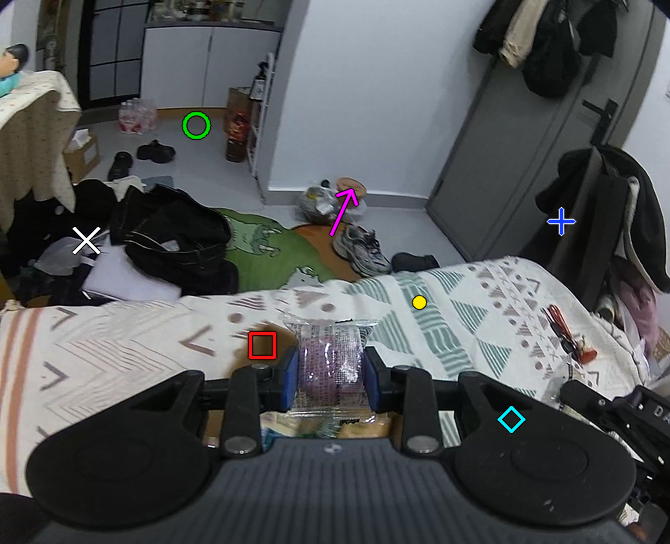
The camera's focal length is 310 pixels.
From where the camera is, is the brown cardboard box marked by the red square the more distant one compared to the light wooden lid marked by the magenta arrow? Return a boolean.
False
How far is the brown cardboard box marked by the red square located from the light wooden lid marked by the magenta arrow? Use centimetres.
111.6 cm.
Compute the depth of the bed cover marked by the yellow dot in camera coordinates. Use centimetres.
46.0 cm.
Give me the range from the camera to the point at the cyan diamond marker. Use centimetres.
6.2 cm.
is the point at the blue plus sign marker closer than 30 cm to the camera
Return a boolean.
False
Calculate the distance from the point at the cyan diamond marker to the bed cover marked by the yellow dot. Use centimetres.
40.7 cm.
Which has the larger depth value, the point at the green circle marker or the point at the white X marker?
The point at the green circle marker.
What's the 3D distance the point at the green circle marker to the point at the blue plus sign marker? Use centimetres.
212.6 cm.
